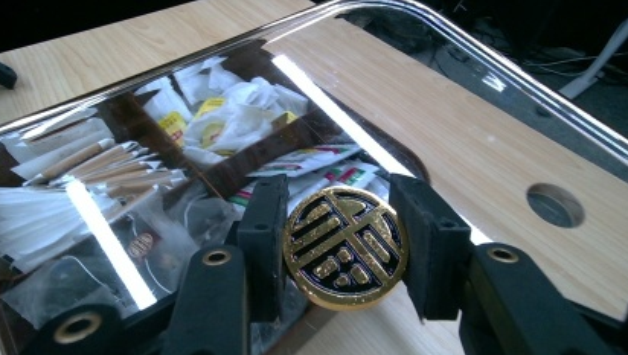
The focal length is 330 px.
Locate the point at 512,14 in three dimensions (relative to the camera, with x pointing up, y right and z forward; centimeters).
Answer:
(75.5, 92.0, 152.9)

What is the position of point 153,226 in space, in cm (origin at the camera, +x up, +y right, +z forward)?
(-3.0, -9.9, 20.2)

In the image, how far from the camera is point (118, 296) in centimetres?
18.1

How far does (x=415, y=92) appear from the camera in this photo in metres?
0.399

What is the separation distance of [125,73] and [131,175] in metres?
0.218

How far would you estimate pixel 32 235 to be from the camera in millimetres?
199

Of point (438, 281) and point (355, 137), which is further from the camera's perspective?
point (355, 137)

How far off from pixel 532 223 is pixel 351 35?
33.4cm

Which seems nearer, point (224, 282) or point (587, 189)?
point (224, 282)

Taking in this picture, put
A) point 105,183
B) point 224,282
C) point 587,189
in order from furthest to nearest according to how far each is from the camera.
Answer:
1. point 587,189
2. point 105,183
3. point 224,282

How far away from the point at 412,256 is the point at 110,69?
43.7 cm

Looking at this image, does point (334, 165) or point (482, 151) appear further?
point (482, 151)

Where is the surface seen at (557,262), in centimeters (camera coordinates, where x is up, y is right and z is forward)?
(-6.9, 19.5, 26.7)

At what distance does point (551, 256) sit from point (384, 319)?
15.3 cm

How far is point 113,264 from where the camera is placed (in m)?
0.191

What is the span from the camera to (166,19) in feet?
1.557

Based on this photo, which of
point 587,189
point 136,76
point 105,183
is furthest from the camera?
point 587,189

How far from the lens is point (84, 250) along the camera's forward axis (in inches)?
7.63

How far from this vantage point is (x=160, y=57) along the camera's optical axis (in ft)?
1.357

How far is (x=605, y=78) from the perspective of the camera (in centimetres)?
157.6

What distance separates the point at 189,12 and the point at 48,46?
0.189 meters

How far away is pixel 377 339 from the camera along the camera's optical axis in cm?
22.3

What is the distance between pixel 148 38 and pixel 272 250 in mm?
470
